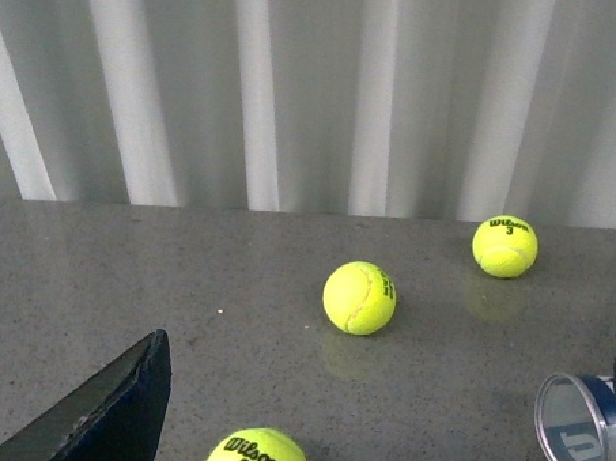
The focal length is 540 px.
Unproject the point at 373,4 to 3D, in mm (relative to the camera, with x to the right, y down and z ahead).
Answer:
(69, -239, 574)

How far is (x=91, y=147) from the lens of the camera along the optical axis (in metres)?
0.712

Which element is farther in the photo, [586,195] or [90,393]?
[586,195]

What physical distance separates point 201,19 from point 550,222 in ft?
1.664

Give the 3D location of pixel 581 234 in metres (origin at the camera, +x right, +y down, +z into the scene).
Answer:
(0.356, 0.005, 0.685)

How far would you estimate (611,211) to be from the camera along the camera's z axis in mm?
681

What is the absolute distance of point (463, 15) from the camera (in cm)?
58.7

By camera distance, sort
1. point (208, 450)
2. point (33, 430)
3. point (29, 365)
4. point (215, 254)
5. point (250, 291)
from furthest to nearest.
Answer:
point (215, 254), point (250, 291), point (29, 365), point (208, 450), point (33, 430)

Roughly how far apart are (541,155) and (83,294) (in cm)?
54.8

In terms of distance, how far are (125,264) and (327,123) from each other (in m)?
0.285

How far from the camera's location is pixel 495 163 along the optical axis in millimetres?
657

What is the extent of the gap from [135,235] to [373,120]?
30.9 centimetres

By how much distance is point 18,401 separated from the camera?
42.8 cm

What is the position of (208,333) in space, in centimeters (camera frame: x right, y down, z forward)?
(-9.0, 9.5, 50.1)

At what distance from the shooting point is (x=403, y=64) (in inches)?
23.36

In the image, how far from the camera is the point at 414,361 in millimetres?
478

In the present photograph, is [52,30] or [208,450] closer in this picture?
[208,450]

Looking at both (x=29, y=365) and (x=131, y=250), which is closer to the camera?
(x=29, y=365)

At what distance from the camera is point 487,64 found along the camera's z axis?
0.611 meters

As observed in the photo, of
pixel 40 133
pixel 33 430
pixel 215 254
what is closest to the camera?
pixel 33 430

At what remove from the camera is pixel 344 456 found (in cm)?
39.1

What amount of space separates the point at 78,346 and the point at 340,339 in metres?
0.232

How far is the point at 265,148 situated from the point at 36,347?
0.328 meters
